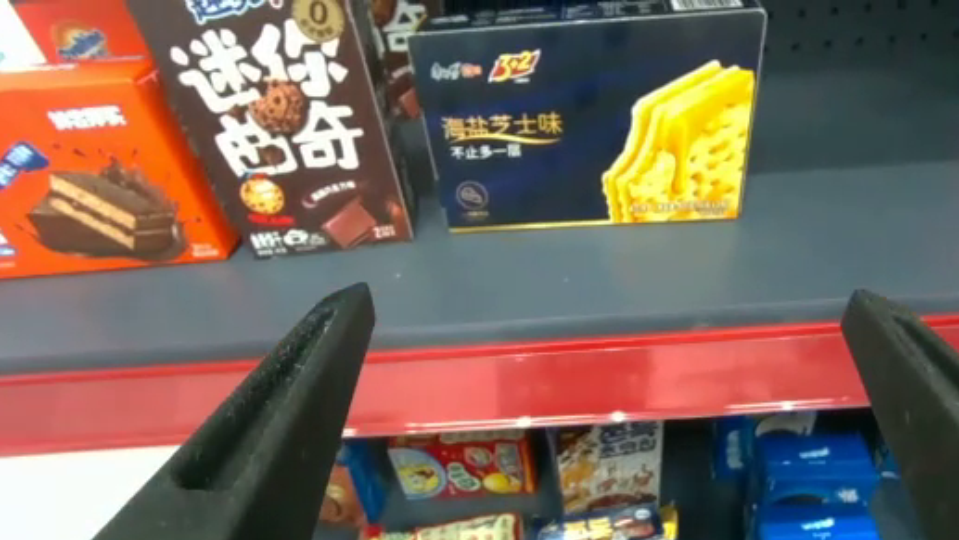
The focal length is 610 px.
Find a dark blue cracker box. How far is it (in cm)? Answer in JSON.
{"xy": [588, 112], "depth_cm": 28.9}
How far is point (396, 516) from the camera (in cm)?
63.8
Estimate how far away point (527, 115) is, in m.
0.290
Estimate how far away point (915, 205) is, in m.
0.334
